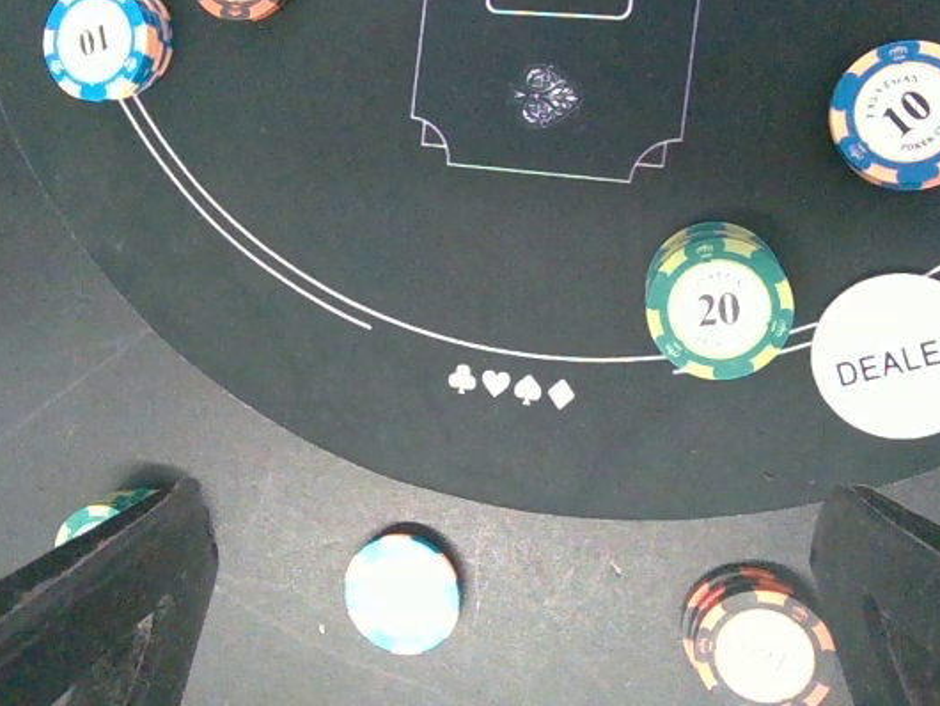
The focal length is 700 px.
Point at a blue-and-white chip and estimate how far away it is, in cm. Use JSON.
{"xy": [403, 586], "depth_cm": 22.9}
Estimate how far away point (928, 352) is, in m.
0.195
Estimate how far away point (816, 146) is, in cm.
20.3
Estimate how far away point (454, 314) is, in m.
0.227
